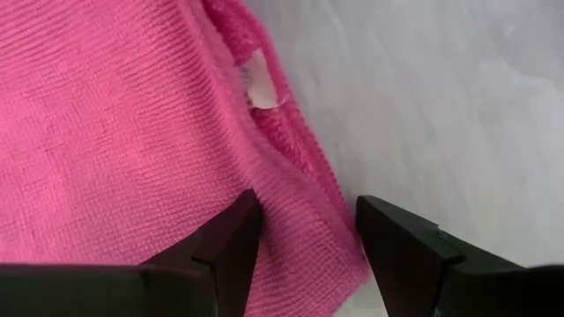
Input: Estimate the camera's range to pixel (x=59, y=121). [inches] Return JSON.
Output: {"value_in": 4.5}
Input: Estimate the camera's range to pixel (x=92, y=114). [inches] Return JSON.
Output: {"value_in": 4.5}
Input: Estimate the camera's range to pixel (x=9, y=189). [inches] Return JSON.
Output: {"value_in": 4.6}
